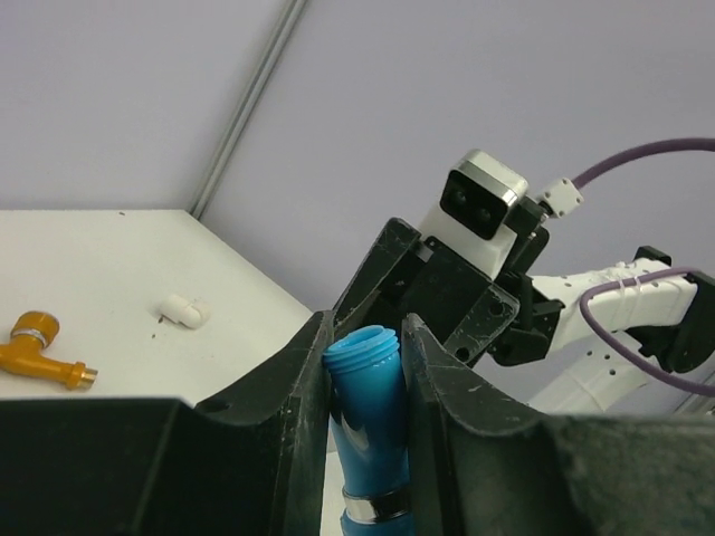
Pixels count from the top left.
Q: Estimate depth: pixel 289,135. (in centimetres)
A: The depth is 93.4 cm.
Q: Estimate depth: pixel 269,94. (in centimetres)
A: Roughly 93.7 cm from the viewpoint.
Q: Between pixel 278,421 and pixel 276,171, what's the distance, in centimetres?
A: Around 93.9 cm.
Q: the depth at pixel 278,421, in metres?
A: Roughly 0.064 m from the viewpoint.
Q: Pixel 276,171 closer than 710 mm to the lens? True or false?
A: false
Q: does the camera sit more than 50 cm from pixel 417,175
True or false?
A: true
